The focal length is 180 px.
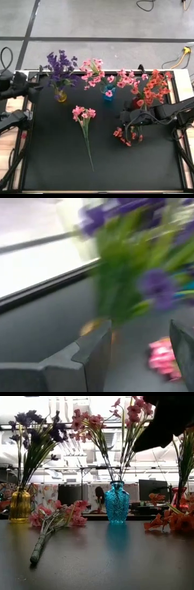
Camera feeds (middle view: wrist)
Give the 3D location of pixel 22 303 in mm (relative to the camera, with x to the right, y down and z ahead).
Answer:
(-151, 19, 392)

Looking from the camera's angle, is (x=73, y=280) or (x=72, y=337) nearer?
(x=72, y=337)

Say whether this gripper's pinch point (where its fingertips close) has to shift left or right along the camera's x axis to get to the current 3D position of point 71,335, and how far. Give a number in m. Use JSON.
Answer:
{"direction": "left", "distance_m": 0.078}

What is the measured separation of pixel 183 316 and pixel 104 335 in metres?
0.408

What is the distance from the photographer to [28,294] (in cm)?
39.9

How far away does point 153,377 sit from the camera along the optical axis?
331 mm

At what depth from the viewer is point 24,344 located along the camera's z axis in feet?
1.130

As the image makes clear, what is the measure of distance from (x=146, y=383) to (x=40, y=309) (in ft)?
0.855

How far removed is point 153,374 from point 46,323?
0.239 metres

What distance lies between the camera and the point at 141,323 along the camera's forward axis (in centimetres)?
39.8

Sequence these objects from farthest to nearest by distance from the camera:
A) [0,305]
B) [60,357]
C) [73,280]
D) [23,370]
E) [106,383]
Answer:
[73,280], [0,305], [106,383], [60,357], [23,370]

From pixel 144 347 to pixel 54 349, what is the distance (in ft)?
0.600

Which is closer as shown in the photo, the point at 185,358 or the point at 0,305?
the point at 185,358

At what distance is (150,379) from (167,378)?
37 millimetres

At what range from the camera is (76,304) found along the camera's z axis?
0.406 metres

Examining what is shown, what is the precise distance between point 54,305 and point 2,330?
102 millimetres

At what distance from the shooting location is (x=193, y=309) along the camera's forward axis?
0.441 metres

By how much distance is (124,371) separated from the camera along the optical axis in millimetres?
333

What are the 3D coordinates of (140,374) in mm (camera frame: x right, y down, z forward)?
(87, 157, 332)

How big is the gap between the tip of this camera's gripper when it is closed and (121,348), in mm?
269

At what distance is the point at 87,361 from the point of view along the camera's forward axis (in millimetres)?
61

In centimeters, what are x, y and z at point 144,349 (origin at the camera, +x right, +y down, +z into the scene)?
(10.3, 11.7, 36.3)

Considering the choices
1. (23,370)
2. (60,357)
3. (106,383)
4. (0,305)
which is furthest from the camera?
(0,305)

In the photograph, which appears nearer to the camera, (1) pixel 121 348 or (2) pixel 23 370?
(2) pixel 23 370

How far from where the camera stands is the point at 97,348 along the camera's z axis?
7.3 cm

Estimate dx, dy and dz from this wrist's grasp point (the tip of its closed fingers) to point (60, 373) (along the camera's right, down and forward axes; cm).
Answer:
(-3.7, -0.1, -6.2)

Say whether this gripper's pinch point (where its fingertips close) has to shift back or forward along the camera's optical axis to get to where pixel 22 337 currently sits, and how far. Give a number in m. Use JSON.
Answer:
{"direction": "forward", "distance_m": 0.246}
